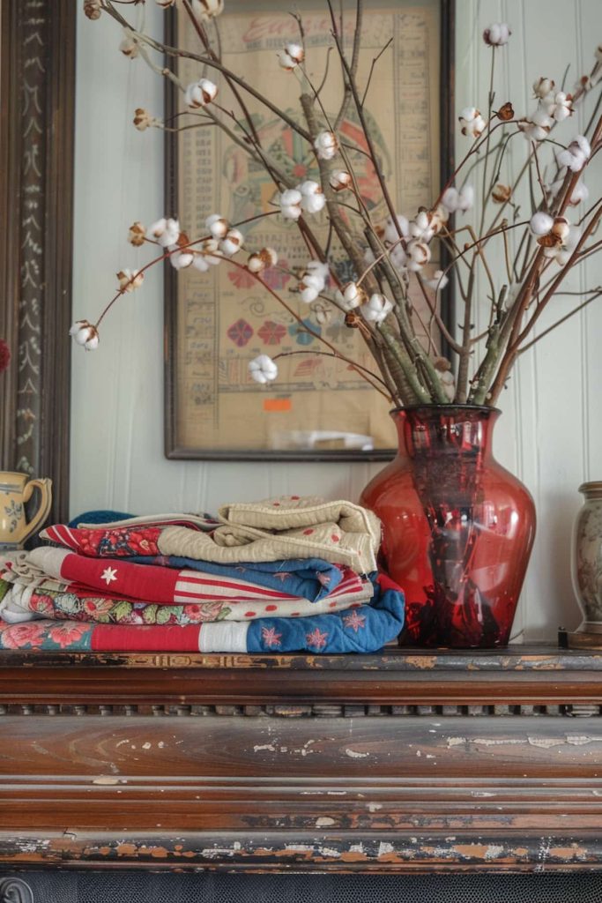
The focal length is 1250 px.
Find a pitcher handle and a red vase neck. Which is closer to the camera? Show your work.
Pitcher handle: at (43, 503), depth ≈ 152.2 cm
Red vase neck: at (445, 429), depth ≈ 136.6 cm
Comparison: 136.6 < 152.2
Closer: red vase neck
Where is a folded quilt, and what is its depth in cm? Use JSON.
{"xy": [243, 533], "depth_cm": 129.4}
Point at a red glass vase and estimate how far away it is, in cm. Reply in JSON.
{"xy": [452, 527], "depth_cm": 134.2}
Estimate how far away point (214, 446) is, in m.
1.60
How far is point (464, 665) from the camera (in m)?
1.23
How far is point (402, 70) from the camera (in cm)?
163.7
